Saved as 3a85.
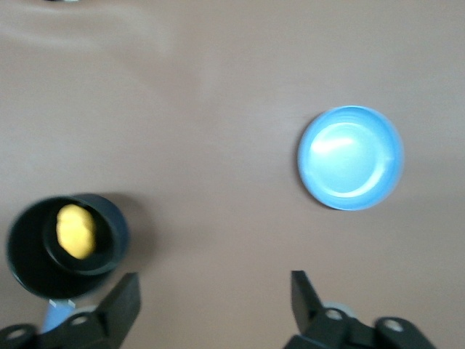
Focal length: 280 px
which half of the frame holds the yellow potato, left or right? Left
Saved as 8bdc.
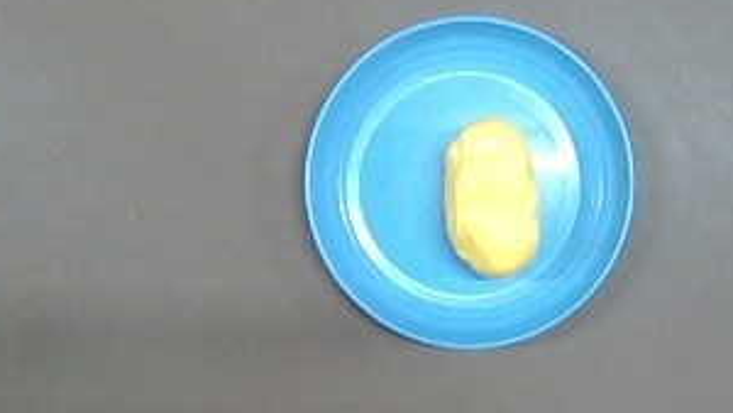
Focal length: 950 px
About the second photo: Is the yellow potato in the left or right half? Right
